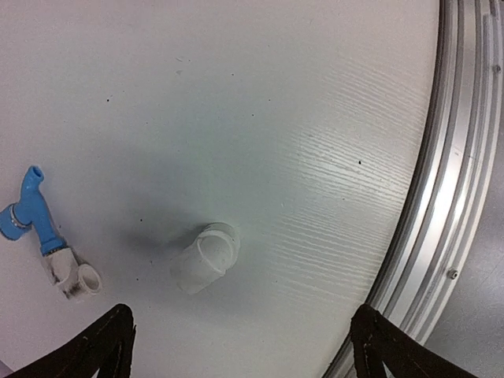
[request] Sweeping the gripper from the image's right edge toward its left edge, which object does it meet first, the light blue faucet or the loose white fitting at pixel (206, 257)?
[reply] The loose white fitting.
[request] From the camera's view, the space between the loose white fitting at pixel (206, 257) and the light blue faucet lies on which side of the loose white fitting at pixel (206, 257), left or right?
[reply] Left.
[request] Splitting the image down the middle, would the right piece hold less or more of the small white fitting at pixel (73, 277) than the left piece?
[reply] Less.
[request] If the photo is cropped starting at the lower edge, would the small white fitting at pixel (73, 277) be removed before the light blue faucet?
[reply] Yes.
[request] Which of the small white fitting at pixel (73, 277) or the light blue faucet sits with a smaller gap to the image's upper border?
[reply] The light blue faucet.
